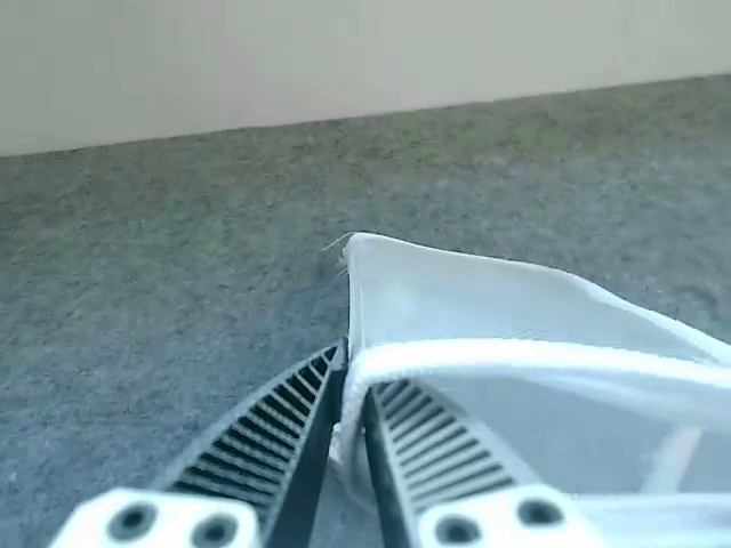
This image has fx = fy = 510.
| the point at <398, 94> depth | 0.482m |
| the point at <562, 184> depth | 0.393m |
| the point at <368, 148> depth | 0.458m |
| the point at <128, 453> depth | 0.273m |
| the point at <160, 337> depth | 0.328m |
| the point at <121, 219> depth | 0.423m |
